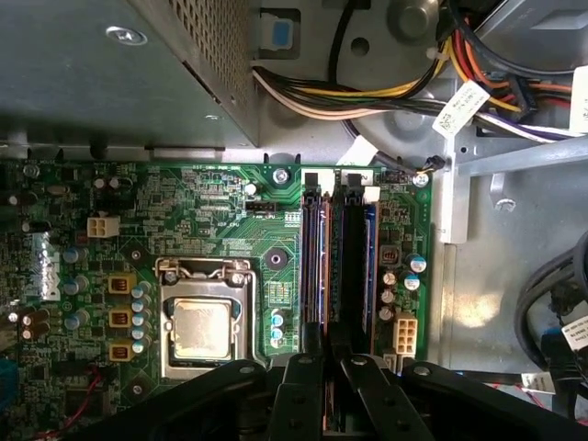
What's the minimum gripper opening that fits around the silver square processor at (200, 319)?
[A] 9 mm [B] 30 mm [C] 17 mm [D] 54 mm
B

Find the real distance, not the image one, between the silver square processor at (200, 319) and the motherboard at (150, 275).
[A] 25 mm [B] 18 mm [C] 36 mm [D] 52 mm
C

